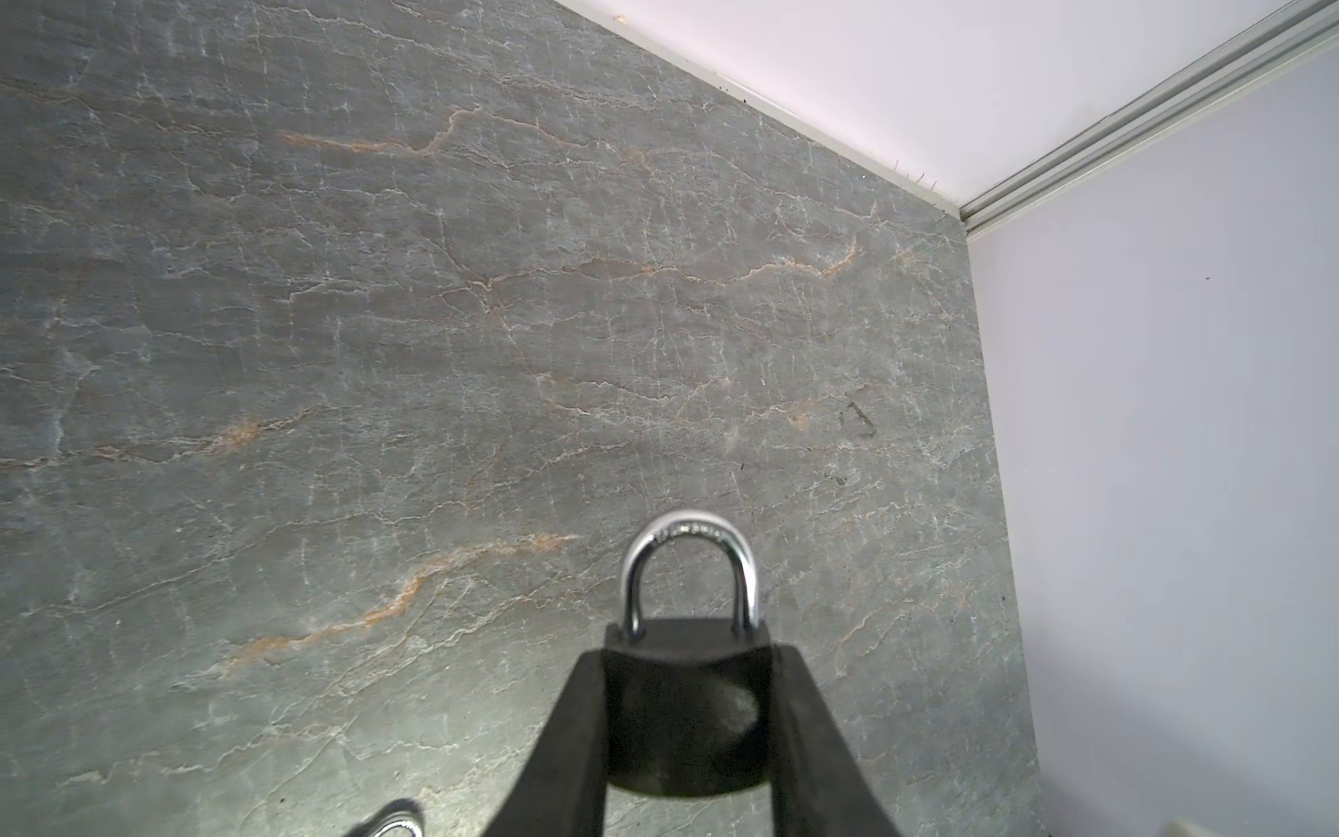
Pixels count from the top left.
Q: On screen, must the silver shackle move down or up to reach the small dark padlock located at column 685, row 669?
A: down
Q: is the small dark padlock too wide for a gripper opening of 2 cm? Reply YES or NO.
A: YES
